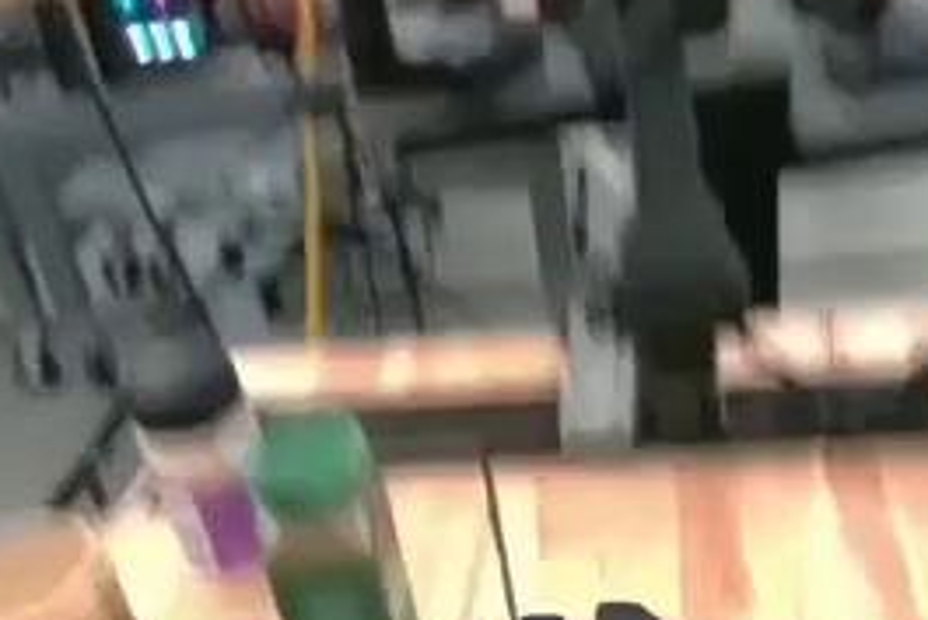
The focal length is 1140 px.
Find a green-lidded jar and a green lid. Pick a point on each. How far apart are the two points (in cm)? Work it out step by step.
Green-lidded jar: at (337, 551), depth: about 39.8 cm
Green lid: at (313, 460), depth: about 39.4 cm
Offset in the image plane: about 3.3 cm
Depth offset = 39.8 - 39.4 = 0.4 cm
Straight-line distance = sqrt(offset in the image plane^2 + depth offset^2) = sqrt(3.3^2 + 0.4^2) = 3.3 cm
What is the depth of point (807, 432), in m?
0.789
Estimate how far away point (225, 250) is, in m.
3.297
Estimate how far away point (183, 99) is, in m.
2.507
